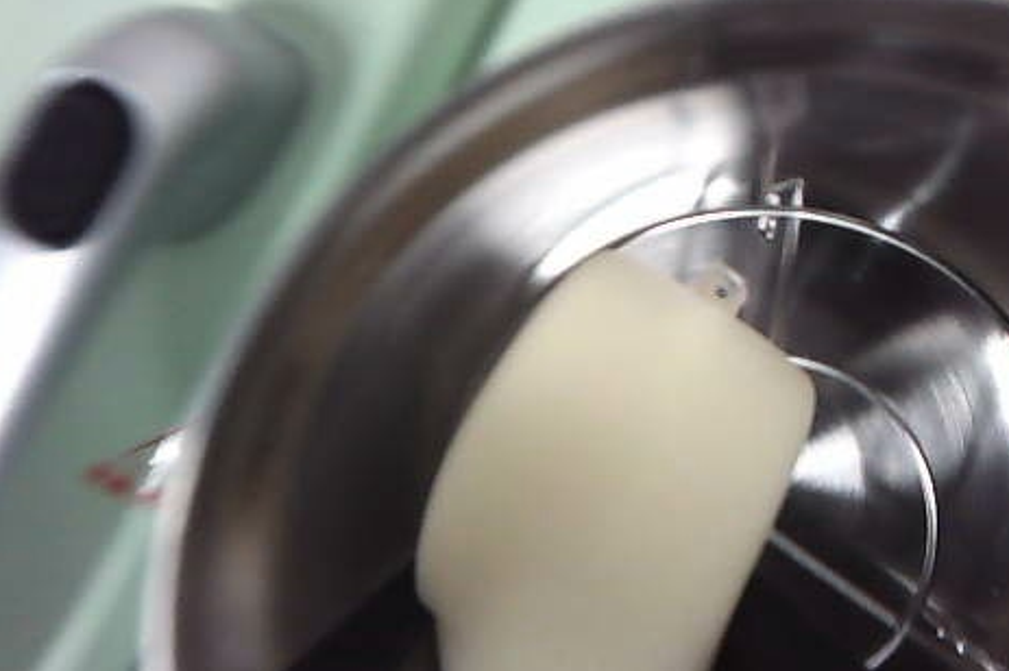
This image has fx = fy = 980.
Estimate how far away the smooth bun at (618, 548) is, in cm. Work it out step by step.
Actual size: about 3.1 cm
Opposite edges: (438, 471), (737, 599)
Size in the image = sqrt((737 - 438)^2 + (599 - 471)^2) = 325 px
Distance = focal length * actual size / size in the image = 980 * 3.1 / 325 = 9.3 cm
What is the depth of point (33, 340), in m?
0.135
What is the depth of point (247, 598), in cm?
12.3
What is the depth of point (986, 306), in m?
0.186
